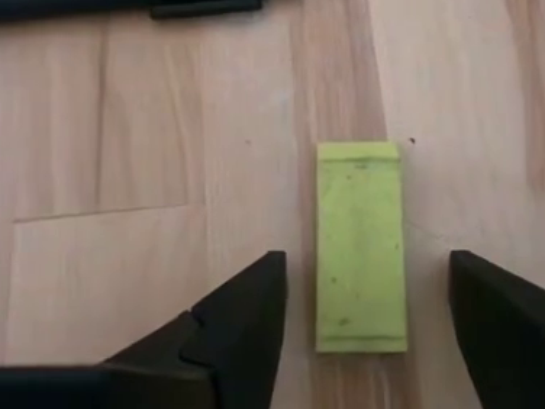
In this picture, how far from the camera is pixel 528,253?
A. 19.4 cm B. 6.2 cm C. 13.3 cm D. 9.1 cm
D.
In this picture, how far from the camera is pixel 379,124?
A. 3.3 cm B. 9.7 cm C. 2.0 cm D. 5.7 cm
B.
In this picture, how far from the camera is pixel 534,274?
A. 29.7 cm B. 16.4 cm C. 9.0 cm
C.
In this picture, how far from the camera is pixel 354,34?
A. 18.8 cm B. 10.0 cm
B.
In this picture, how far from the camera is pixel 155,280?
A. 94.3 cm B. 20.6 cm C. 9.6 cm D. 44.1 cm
C.
